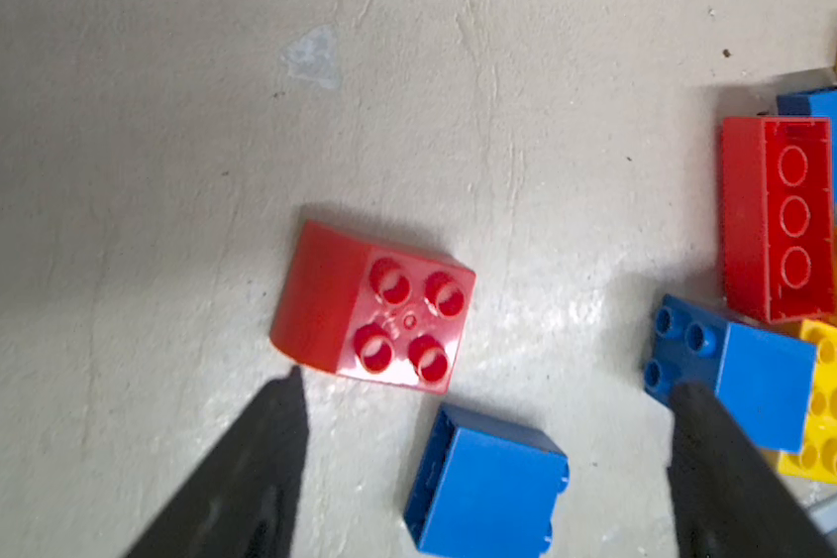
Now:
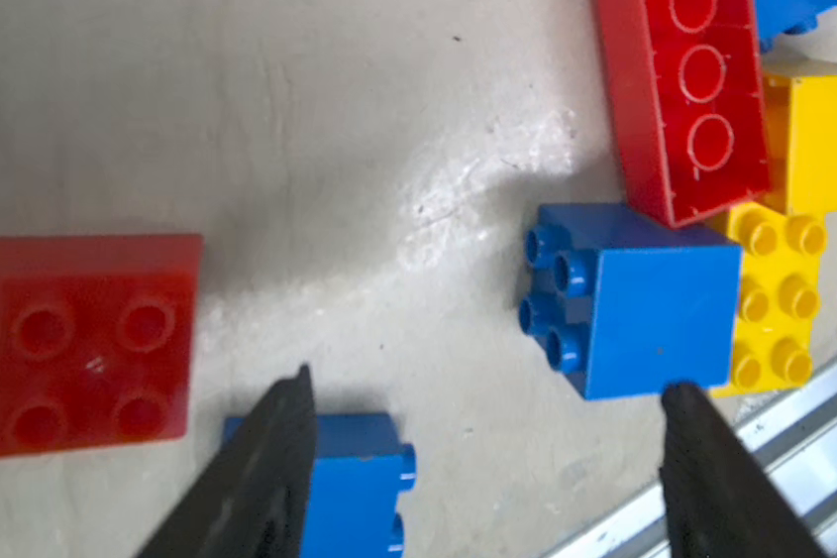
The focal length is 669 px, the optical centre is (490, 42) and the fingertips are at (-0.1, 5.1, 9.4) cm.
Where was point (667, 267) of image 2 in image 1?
[772, 347]
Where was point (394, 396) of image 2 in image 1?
[549, 420]
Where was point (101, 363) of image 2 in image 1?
[419, 320]
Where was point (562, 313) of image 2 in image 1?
[683, 375]
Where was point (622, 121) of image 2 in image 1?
[731, 242]
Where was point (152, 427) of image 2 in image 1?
[438, 375]
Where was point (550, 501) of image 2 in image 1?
[642, 545]
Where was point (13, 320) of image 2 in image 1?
[372, 273]
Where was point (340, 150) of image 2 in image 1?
[547, 219]
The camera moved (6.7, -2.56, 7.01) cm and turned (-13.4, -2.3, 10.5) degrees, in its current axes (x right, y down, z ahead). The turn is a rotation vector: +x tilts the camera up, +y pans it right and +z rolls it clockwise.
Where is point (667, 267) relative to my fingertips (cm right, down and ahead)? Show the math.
Same point in image 1: (772, 347)
Lens distortion: small
With the camera's turn undone = (772, 347) rotated by (13.4, 2.3, -10.5) degrees = (819, 123)
Shift in x = 819 - 667 = 152 px
Pixels from centre = 819 - 490 = 329 px
Depth = (focal length * move right - pixels from centre * move ahead) / shift = (669 * 6.7 - 329 * 7.01) / 152 = (4482.3 - 2306.29) / 152 = 2176.01 / 152 = 14.3 cm
Right of the camera ≈ 3.8 cm
Down from the camera ≈ 4.5 cm
From the fingertips = (right, down, depth) - fingertips = (3.8, 4.5, 14.3) - (-0.1, 5.1, 9.4) = (3.9, -0.6, 4.9) cm
If I closed now, would that point be between the fingertips? no
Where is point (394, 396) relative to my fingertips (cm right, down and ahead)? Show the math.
Same point in image 1: (549, 420)
Lens distortion: small
With the camera's turn undone = (549, 420) rotated by (13.4, 2.3, -10.5) degrees = (618, 220)
Shift in x = 618 - 394 = 224 px
Pixels from centre = 618 - 490 = 128 px
Depth = (focal length * move right - pixels from centre * move ahead) / shift = (669 * 6.7 - 128 * 7.01) / 224 = (4482.3 - 897.28) / 224 = 3585.02 / 224 = 16.0 cm
Right of the camera ≈ -2.3 cm
Down from the camera ≈ 7.9 cm
From the fingertips = (right, down, depth) - fingertips = (-2.3, 7.9, 16.0) - (-0.1, 5.1, 9.4) = (-2.2, 2.8, 6.6) cm
If I closed now, would that point be between the fingertips? no
